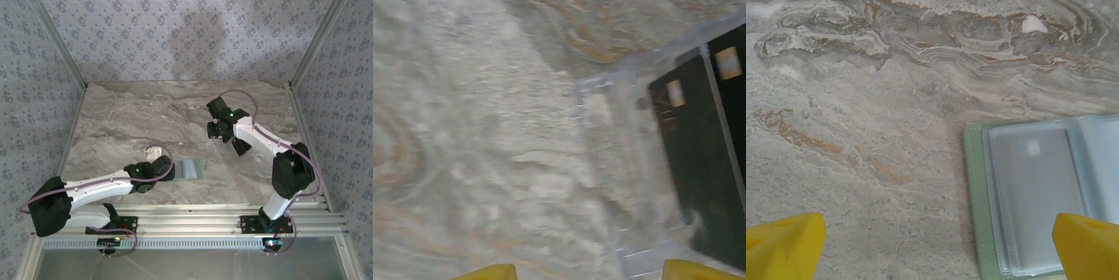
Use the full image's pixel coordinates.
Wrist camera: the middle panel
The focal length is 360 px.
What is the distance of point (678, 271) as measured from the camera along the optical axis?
81mm

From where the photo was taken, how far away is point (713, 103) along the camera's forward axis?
0.131 meters

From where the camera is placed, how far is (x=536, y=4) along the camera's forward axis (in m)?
0.210

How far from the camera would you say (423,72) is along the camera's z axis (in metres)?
0.216

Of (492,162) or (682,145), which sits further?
(492,162)

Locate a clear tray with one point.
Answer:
(627, 199)

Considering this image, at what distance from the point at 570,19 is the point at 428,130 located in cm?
10.4

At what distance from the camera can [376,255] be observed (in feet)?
0.717

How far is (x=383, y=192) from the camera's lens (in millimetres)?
218

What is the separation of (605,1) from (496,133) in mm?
98

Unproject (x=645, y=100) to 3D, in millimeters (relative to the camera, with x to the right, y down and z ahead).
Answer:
(49, -23, 202)

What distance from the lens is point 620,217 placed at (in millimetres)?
203

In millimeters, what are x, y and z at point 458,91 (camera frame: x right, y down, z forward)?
(-58, -28, 214)

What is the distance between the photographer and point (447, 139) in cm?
21.4

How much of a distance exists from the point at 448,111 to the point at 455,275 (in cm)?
9.5

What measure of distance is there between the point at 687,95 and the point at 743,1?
3.78 inches

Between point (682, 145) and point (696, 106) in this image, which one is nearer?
point (696, 106)

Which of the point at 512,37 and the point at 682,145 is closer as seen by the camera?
the point at 682,145
